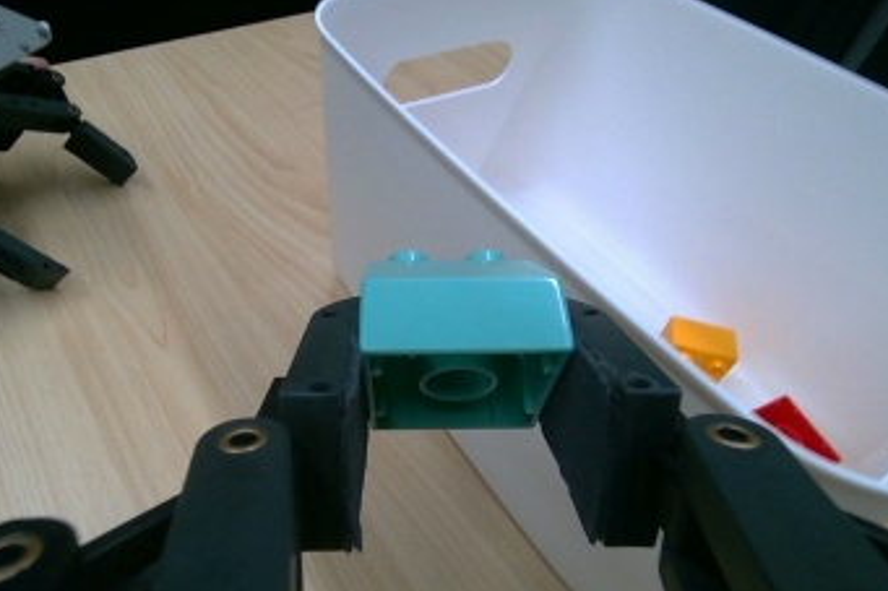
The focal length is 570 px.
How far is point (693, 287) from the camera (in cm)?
31.8
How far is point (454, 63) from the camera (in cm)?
51.6
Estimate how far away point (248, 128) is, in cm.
42.0
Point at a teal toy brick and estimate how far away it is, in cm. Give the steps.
Pixel: (464, 321)
Edge pixels: (360, 339), (571, 339)
Size in pixels = 571 - 360 = 211 px
Real size ≈ 3.1 cm
Depth = focal length * real size / size in pixels = 570 * 3.1 / 211 = 8.4 cm
